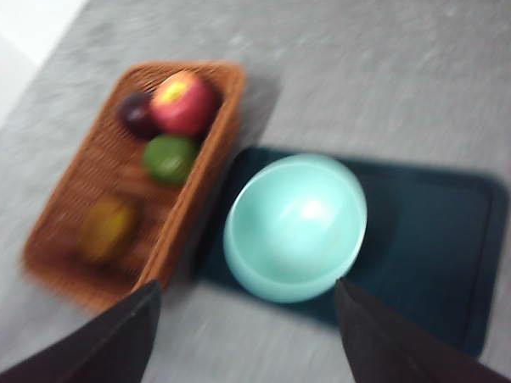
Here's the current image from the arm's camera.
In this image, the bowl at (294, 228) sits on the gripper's right.
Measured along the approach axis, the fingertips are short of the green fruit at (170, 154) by 30.3 cm.
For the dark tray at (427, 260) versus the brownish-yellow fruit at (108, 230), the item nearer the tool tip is the dark tray.
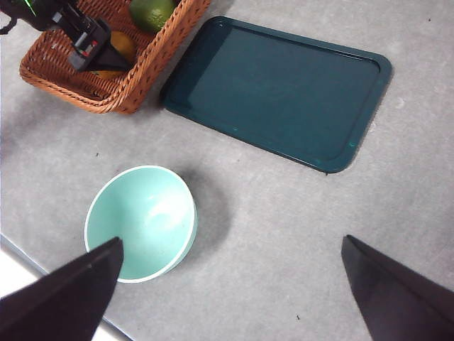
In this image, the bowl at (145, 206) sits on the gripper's left.
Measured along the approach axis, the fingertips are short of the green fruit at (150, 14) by 37.6 cm.
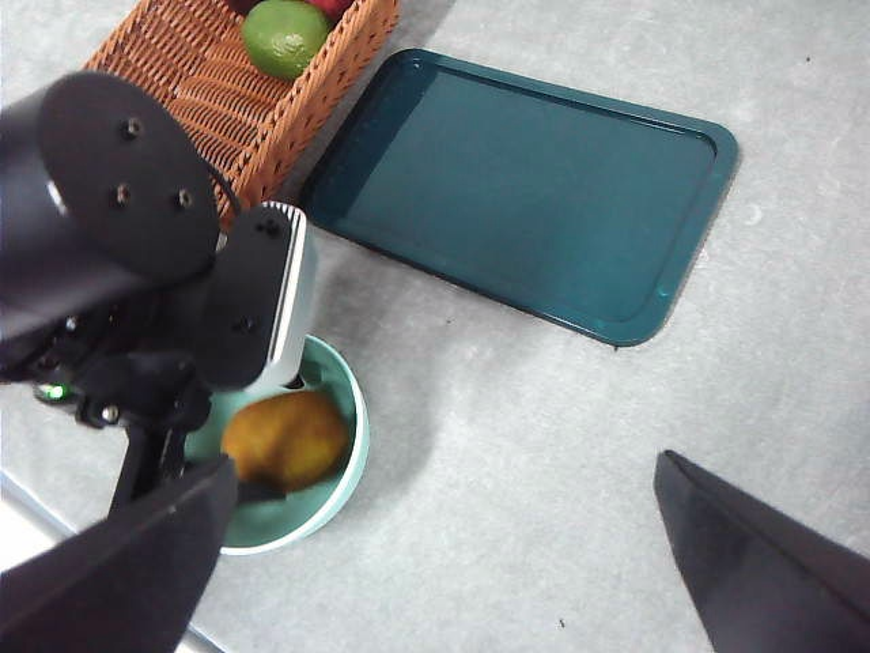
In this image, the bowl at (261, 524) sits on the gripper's left.
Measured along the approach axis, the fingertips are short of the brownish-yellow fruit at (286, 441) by 18.2 cm.
